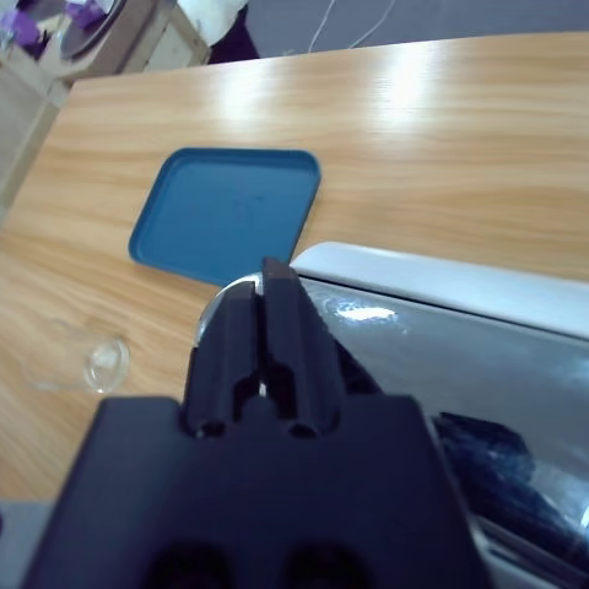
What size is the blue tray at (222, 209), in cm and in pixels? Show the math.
Actual span ≈ 15.7 cm
Edge pixels: (204, 280), (242, 149)
Apparent span = √((242 − 204)² + (280 − 149)²) = 136 px
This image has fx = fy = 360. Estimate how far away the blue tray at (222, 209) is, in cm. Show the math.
Distance = focal length × actual span ÷ apparent span = 360 × 15.7 ÷ 136 = 41.6 cm
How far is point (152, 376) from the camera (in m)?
0.393
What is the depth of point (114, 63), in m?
1.002
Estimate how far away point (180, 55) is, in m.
1.170
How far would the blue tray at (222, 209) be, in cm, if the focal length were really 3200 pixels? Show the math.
Distance = focal length × actual span ÷ apparent span = 3200 × 15.7 ÷ 136 = 369.4 cm
